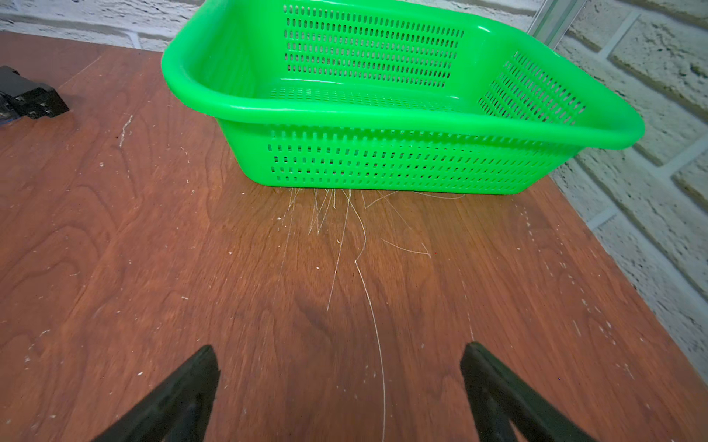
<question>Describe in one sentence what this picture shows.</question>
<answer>A green plastic basket with slotted sides sits on a reddish-brown wood-look surface in front of a white brick-patterned wall, with thin pale strands lying in front of it and two dark gripper fingers at the bottom edge.</answer>
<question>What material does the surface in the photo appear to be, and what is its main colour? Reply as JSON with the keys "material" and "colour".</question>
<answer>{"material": "wood or wood-look", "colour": "reddish brown"}</answer>
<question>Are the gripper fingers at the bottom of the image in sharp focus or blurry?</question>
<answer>They look blurry.</answer>
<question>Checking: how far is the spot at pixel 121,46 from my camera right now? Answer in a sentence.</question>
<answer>I'd say 36.4 centimetres.</answer>
